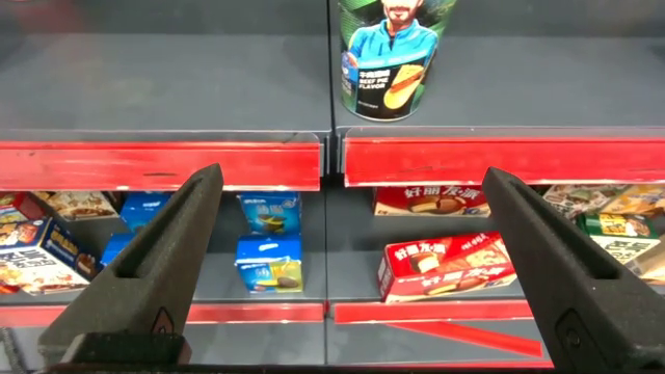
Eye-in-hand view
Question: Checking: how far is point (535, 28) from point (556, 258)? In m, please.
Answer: I get 0.351 m.

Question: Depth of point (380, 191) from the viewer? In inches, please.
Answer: Estimated at 25.0 in.

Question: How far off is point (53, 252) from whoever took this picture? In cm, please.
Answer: Close to 49.4 cm.

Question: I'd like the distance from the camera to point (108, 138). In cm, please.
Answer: The depth is 26.1 cm.

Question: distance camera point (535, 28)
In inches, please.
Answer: The depth is 13.6 in.

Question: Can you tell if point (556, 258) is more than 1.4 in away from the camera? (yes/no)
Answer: Yes

